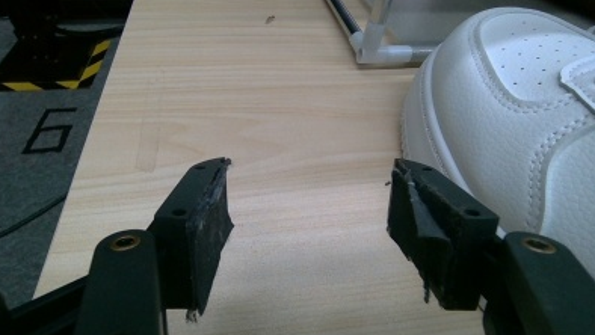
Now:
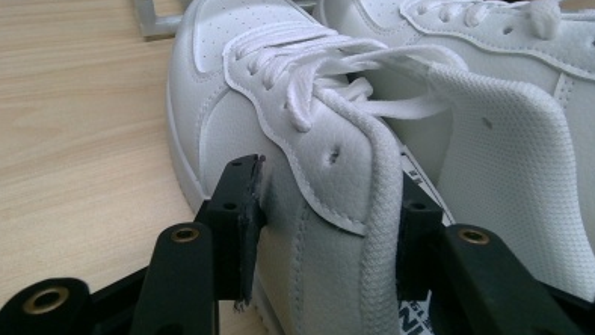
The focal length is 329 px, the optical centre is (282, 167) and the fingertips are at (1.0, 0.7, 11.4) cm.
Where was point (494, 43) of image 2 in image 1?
out of view
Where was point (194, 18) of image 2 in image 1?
[477, 42]
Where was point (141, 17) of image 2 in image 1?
[366, 43]
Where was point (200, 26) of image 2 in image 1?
[488, 51]
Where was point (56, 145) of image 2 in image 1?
[283, 163]
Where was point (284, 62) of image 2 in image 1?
out of view
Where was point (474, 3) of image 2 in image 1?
out of view
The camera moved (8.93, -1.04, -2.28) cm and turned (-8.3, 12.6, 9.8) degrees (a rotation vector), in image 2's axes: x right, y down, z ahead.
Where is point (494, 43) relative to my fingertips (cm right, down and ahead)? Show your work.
In image 1: out of view, so can't triangulate
Estimated depth ≈ 13.8 cm
Right of the camera = (x - centre x) · depth / focal length = (494 - 282) · 13.8 / 329 = 8.9 cm
Down from the camera = (y - centre y) · depth / focal length = (43 - 167) · 13.8 / 329 = -5.2 cm
From the fingertips = (right, down, depth) - fingertips = (8.9, -5.2, 13.8) - (1.0, 0.7, 11.4) = (7.9, -5.9, 2.4) cm
Is that point where the fingertips would close? no
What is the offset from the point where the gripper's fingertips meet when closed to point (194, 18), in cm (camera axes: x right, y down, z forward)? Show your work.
In image 1: (477, 42)
Lens distortion: small
With the camera's turn undone = (477, 42) rotated by (8.3, -12.6, -9.8) degrees = (373, -27)
Parallax in x = 373 - 194 = 179 px
Pixels from centre = 373 - 282 = 91 px
Depth = (focal length · move right - pixels from centre · move ahead) / parallax = (329 · 8.93 - 91 · (-2.28)) / 179 = (2937.97 - (-207.48)) / 179 = 3145.45 / 179 = 17.6 cm
Right of the camera = (x - centre x) · depth / focal length = (194 - 282) · 17.6 / 329 = -4.7 cm
Down from the camera = (y - centre y) · depth / focal length = (18 - 167) · 17.6 / 329 = -8.0 cm
From the fingertips = (right, down, depth) - fingertips = (-4.7, -8.0, 17.6) - (1.0, 0.7, 11.4) = (-5.7, -8.7, 6.2) cm
Is that point where the fingertips would close? no
